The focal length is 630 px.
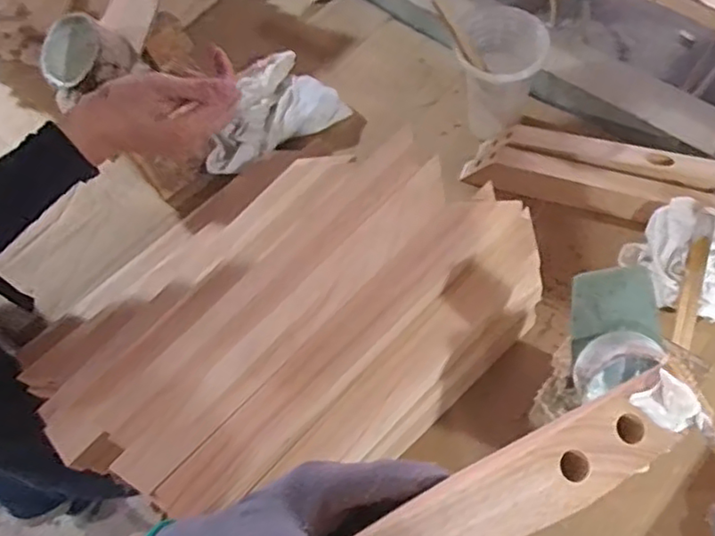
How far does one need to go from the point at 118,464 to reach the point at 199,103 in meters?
0.336

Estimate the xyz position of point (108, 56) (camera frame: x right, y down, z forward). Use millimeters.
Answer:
(-278, -237, 772)

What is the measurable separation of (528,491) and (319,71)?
34.88 inches

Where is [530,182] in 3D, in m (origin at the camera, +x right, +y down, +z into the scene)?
(0.222, -0.108, 0.788)

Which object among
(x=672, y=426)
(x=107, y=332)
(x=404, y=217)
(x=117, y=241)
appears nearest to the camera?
(x=672, y=426)

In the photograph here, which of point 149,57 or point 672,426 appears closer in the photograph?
point 672,426

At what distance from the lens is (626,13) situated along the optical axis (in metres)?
2.145

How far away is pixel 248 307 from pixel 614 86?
60.0cm

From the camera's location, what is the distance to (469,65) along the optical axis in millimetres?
795

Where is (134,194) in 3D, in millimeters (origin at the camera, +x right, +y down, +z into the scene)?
(-309, -101, 940)

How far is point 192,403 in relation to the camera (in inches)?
24.05

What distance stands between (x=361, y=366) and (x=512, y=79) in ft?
1.354

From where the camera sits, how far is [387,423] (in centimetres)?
60.5

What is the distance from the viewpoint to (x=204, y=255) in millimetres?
763

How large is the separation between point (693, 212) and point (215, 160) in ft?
2.070

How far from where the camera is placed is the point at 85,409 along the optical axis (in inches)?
26.01

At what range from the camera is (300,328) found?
623 millimetres

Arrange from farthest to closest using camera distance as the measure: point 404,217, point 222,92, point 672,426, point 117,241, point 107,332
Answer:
1. point 117,241
2. point 107,332
3. point 404,217
4. point 222,92
5. point 672,426

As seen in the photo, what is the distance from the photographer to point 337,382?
59.2 cm

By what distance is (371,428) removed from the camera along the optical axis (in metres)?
0.594

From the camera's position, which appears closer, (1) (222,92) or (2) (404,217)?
(1) (222,92)

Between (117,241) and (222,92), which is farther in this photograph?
(117,241)

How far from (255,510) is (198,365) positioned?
1.041 ft
